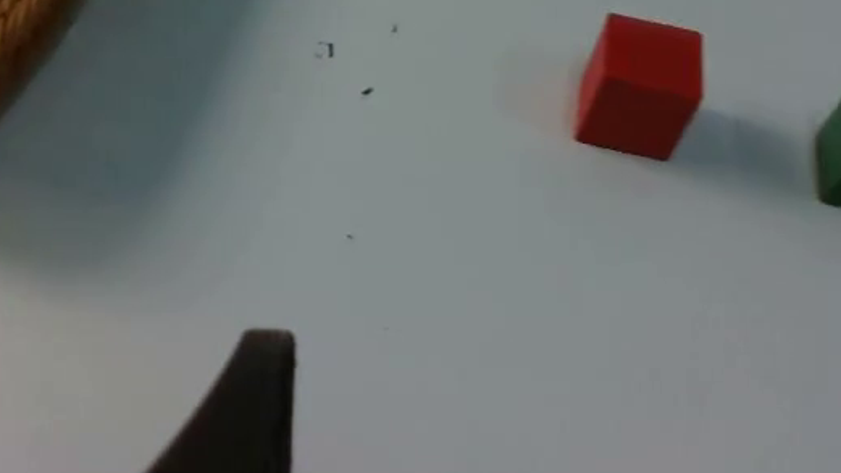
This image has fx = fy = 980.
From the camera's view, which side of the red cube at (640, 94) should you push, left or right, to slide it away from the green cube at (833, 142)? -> Right.
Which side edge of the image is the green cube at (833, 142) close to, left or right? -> Right.
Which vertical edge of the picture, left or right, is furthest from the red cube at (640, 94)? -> Left.
